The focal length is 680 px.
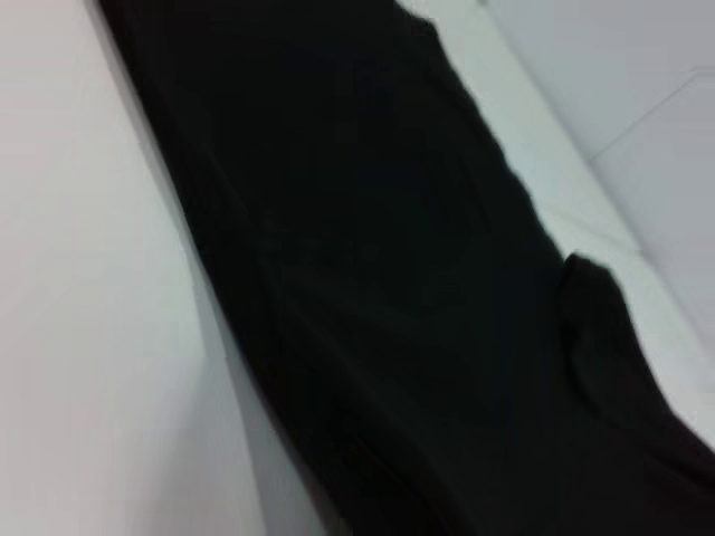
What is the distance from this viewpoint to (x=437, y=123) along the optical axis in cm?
64.4

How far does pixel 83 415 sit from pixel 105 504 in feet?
0.093

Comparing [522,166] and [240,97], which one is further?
[522,166]

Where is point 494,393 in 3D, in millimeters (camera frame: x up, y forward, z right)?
(-73, 409, 86)

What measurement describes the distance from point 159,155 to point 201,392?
0.409 ft

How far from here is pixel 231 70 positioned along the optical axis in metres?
0.413

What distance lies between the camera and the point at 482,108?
2.604ft

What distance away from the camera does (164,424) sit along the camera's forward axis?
0.767 feet

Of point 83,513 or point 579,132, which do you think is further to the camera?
point 579,132

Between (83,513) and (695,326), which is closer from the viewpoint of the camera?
(83,513)

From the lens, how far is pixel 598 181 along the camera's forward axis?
1.067m

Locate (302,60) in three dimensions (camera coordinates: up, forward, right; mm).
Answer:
(154, 497, -35)

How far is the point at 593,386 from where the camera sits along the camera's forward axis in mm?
519

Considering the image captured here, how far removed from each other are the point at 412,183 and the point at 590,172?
2.144ft

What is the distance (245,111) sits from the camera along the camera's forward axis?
0.397 meters

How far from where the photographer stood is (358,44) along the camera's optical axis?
61.1 centimetres

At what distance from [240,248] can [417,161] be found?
0.271 metres
